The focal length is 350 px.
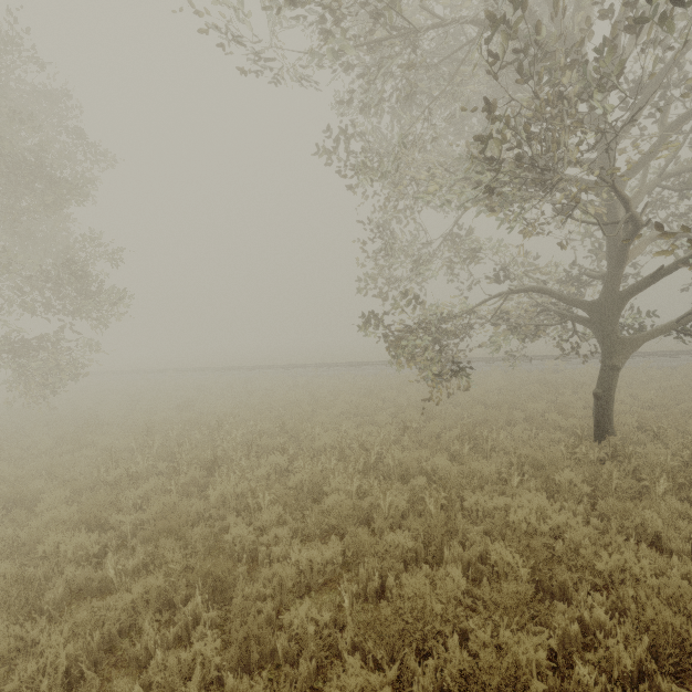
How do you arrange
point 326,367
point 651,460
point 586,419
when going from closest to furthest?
point 651,460, point 586,419, point 326,367

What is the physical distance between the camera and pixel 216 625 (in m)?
4.31

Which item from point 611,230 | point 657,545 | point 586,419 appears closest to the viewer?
point 657,545

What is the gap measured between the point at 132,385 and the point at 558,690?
28025 mm

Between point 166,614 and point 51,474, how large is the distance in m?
6.90

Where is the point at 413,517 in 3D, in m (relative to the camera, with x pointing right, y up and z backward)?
(1.19, -3.01, -6.17)

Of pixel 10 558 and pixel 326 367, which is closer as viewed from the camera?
pixel 10 558

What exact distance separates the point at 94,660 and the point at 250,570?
1935 mm

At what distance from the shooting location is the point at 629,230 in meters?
7.07

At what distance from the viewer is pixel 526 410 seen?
1182 cm

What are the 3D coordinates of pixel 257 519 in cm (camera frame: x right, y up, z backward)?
(-163, -316, -644)

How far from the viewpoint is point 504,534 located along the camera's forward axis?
5.66 meters

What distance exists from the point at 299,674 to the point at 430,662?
4.28 feet

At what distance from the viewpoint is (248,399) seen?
1718cm

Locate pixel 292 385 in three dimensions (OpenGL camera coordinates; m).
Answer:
(-3.17, -2.33, -20.89)

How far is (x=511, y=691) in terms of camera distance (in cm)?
318

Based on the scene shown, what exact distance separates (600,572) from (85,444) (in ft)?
43.4

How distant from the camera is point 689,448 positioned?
23.8 feet

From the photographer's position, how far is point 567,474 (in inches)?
259

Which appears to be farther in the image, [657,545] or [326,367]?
[326,367]

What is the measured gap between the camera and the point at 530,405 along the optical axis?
1224 centimetres

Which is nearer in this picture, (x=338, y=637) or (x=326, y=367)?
(x=338, y=637)

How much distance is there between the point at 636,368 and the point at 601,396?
12.9 m
